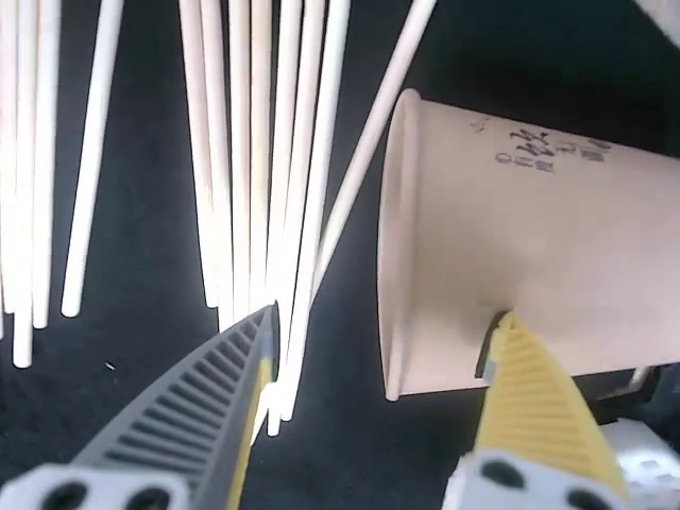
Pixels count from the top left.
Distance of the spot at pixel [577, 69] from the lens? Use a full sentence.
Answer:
In camera coordinates, the spot at pixel [577, 69] has a depth of 135 millimetres.
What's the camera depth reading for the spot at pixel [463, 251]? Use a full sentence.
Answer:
From the viewpoint of this photo, the spot at pixel [463, 251] is 112 millimetres away.
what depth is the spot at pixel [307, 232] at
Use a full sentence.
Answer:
The distance between the camera and the spot at pixel [307, 232] comes out to 156 millimetres.
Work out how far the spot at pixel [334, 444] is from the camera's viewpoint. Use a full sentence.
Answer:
Judging by eye, the spot at pixel [334, 444] is 181 millimetres from the camera.
